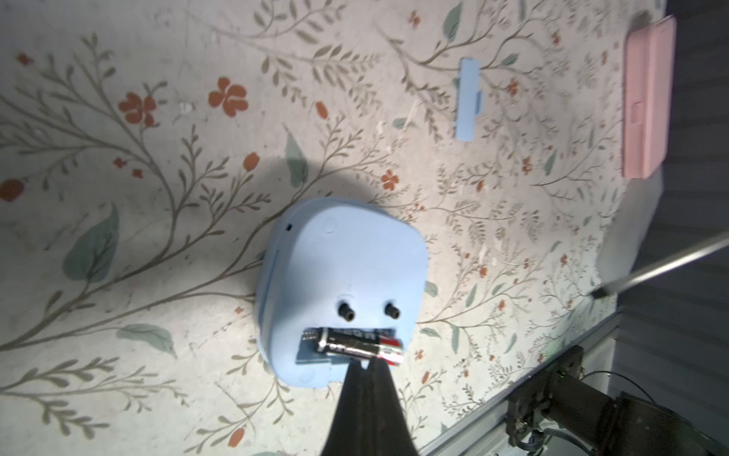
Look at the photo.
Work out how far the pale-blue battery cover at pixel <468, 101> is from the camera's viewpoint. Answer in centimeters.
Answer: 20.3 centimeters from the camera.
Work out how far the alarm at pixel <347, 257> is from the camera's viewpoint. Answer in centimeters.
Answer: 12.3 centimeters from the camera.
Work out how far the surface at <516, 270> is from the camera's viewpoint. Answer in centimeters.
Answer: 28.0 centimeters from the camera.
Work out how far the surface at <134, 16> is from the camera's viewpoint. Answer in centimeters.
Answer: 10.1 centimeters from the camera.
